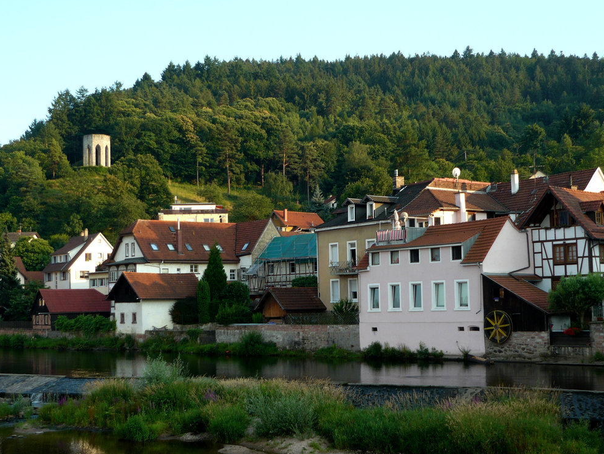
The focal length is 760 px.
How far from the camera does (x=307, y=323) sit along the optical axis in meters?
43.8

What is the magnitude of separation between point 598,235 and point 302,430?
2185 centimetres

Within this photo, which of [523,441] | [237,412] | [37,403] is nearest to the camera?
[523,441]

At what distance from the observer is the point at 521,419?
16828 millimetres

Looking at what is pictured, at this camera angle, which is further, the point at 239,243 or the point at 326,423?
the point at 239,243

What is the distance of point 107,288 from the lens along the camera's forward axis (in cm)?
7268

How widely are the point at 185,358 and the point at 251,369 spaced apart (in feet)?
31.3

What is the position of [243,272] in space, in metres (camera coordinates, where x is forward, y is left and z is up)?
(65.76, 5.09, -3.92)

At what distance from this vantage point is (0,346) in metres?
60.5

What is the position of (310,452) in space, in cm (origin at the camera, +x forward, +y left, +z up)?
(1840, -20, -548)

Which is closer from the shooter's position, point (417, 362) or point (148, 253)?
point (417, 362)

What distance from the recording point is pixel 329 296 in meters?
49.5

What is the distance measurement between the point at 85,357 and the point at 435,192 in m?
23.5

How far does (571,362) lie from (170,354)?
2466 cm

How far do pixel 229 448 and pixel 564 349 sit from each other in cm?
1818

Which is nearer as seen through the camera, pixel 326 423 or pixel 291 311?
pixel 326 423

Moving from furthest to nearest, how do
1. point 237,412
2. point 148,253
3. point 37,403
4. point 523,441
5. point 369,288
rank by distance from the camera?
point 148,253 → point 369,288 → point 37,403 → point 237,412 → point 523,441

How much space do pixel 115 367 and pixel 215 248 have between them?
18809mm

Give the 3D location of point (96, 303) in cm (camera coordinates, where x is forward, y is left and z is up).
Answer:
(6342, 1719, -640)

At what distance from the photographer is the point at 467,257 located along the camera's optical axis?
35946 mm

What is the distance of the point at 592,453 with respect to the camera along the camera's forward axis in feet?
52.4

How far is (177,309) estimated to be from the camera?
5424 cm

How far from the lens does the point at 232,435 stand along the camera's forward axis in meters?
19.9
